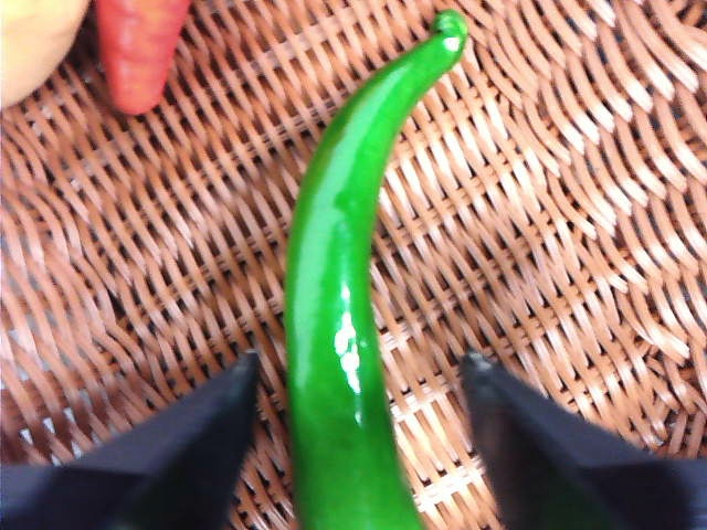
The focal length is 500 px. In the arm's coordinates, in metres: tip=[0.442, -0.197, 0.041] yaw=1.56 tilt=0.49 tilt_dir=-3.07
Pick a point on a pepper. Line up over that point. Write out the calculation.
Pepper: at (337, 332)
Going straight down, the gripper lands at: (361, 367)
Offset right in the image: about -0.006 m
Offset up in the image: about 0.009 m
Image right, in the arm's axes = (cos(yaw), sin(yaw)) = (cos(1.56), sin(1.56)) = (0.011, 1.000)
Image up, in the arm's axes = (-sin(yaw), cos(yaw)) = (-1.000, 0.011)
Move = offset right * image right + offset up * image up = -0.006 * (0.011, 1.000) + 0.009 * (-1.000, 0.011) = (-0.009, -0.006) m
New position = tip + move = (0.442, -0.197) + (-0.009, -0.006) = (0.433, -0.203) m
Length of the move = sqrt((-0.009)^2 + (-0.006)^2) = 0.011 m
Already lined up (within 0.02 m)? 0.011 < 0.02, so yes
